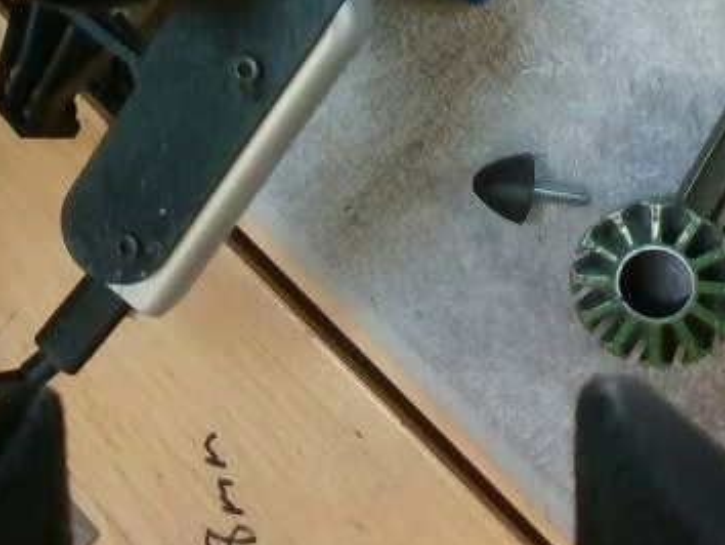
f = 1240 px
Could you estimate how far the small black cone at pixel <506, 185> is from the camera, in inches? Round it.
Approximately 13 in
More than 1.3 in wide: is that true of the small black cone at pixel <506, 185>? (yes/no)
No
